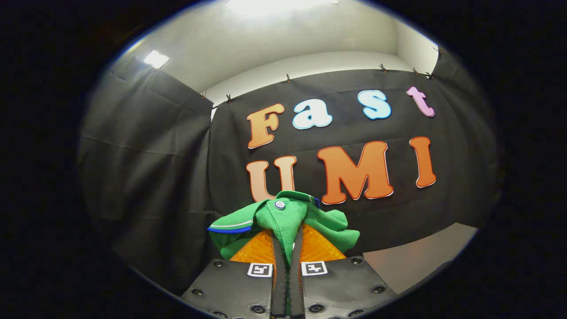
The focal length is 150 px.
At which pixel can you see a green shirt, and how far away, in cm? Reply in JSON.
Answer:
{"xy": [283, 217], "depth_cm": 12.6}

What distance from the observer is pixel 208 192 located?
0.83 meters

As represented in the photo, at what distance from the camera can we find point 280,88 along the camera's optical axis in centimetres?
100.8

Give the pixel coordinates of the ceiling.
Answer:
[283,40]

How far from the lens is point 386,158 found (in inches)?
23.99

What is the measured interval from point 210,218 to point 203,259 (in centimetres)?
34.7

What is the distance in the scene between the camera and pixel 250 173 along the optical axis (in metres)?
0.89

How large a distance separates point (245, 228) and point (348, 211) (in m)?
0.65

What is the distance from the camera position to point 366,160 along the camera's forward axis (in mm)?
646

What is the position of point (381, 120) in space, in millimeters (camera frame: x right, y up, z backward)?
(528, 289, -661)

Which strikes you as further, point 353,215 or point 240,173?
point 240,173

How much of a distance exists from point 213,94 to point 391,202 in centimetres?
322.3

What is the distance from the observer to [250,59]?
1896 millimetres

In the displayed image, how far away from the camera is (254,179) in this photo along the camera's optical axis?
0.87 m

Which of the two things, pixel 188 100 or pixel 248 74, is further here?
pixel 248 74

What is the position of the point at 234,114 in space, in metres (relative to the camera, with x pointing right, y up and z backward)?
(-0.445, 0.484, -1.093)

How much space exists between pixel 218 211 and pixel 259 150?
0.53 meters

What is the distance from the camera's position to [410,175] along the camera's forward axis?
0.54m

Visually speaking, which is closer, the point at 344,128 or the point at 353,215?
the point at 353,215
